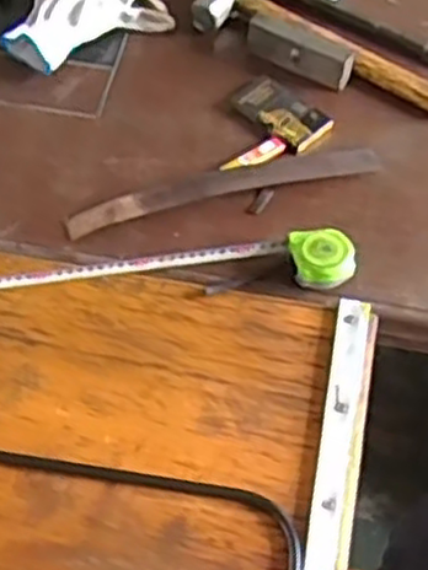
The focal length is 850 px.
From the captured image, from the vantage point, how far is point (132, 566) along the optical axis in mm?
676

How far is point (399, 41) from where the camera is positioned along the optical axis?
102.1 centimetres

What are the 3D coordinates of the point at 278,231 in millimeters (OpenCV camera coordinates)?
(64, -52, 875)

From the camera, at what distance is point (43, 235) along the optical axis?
858mm

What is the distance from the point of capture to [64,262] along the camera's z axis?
2.759ft

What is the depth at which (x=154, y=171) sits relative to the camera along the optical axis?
2.981 feet

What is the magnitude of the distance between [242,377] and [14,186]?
0.32 meters

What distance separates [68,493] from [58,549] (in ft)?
0.16

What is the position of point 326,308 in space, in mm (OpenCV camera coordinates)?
(106, 24, 817)

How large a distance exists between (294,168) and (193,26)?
258 mm

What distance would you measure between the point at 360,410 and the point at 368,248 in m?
0.18

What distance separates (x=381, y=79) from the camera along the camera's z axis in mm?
988

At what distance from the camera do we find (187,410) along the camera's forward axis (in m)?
0.76

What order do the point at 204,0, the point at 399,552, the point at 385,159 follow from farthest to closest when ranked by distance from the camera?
the point at 204,0
the point at 385,159
the point at 399,552

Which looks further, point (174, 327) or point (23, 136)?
point (23, 136)

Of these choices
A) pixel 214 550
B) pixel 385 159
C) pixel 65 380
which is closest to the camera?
pixel 214 550

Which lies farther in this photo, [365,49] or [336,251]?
[365,49]

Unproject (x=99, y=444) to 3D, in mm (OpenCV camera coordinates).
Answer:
(-101, 140, 736)

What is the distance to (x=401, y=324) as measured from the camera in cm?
83.6

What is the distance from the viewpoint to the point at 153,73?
40.15 inches

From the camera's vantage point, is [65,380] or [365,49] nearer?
[65,380]

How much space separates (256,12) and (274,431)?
1.689 ft

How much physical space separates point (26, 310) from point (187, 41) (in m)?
0.41
